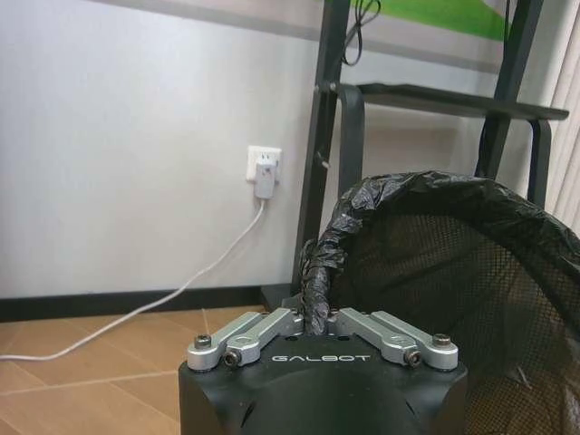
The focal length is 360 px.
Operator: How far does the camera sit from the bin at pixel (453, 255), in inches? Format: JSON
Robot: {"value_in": 10.8}
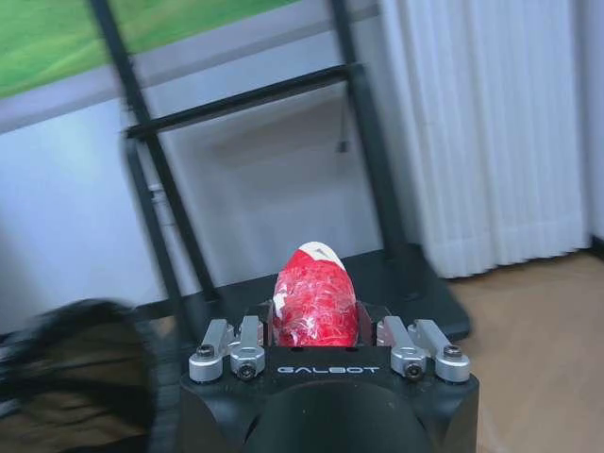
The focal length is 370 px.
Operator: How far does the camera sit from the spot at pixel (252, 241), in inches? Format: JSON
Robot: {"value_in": 45.0}
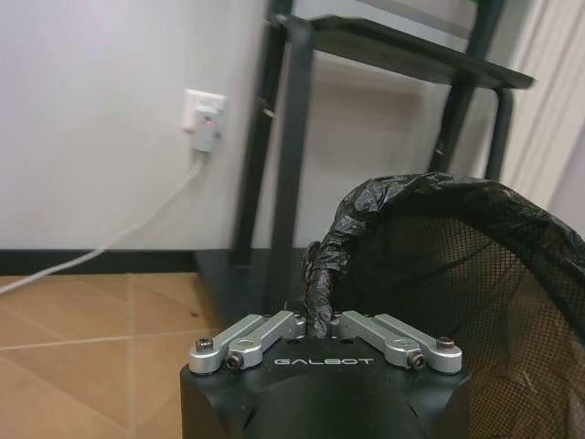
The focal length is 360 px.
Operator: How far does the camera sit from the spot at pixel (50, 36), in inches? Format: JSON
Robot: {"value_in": 25.1}
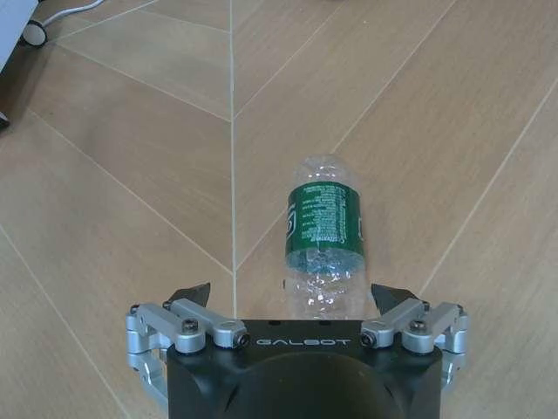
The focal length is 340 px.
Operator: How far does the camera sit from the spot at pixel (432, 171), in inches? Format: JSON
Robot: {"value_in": 12.1}
